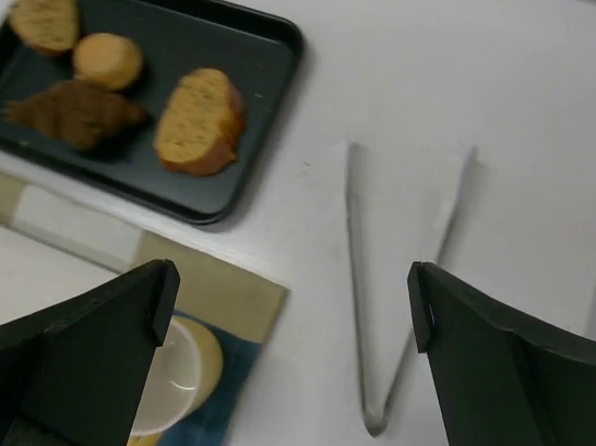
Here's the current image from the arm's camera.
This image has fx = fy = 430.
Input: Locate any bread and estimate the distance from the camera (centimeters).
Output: (75, 113), 41.2 centimetres
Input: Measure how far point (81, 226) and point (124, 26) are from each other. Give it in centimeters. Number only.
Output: 24.0
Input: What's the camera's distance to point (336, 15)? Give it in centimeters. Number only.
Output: 47.3
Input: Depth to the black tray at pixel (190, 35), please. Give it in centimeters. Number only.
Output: 48.3
